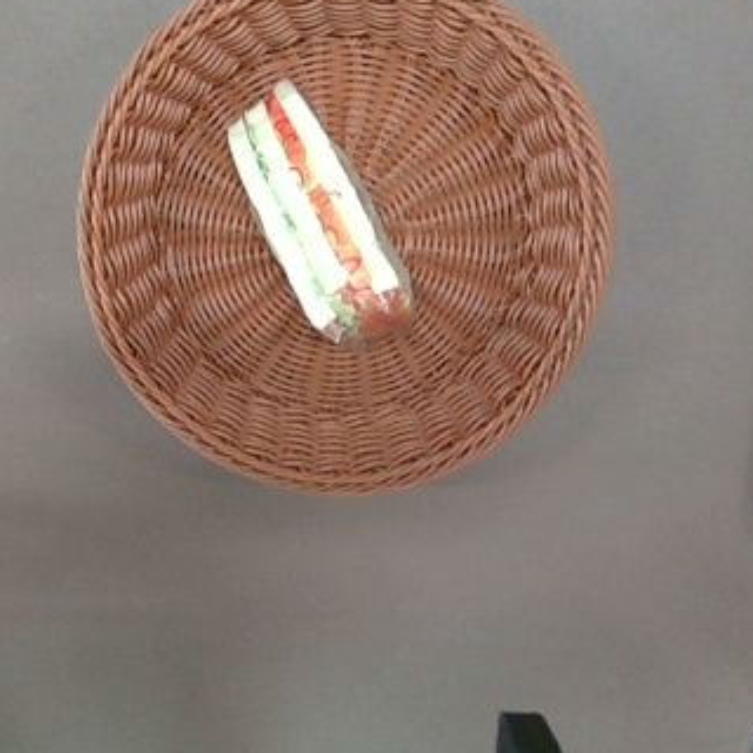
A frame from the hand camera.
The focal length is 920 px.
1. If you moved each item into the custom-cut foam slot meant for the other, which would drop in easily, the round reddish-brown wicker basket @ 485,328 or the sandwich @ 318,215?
The sandwich.
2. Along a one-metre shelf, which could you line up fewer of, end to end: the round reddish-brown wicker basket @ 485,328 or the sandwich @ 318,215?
The round reddish-brown wicker basket.
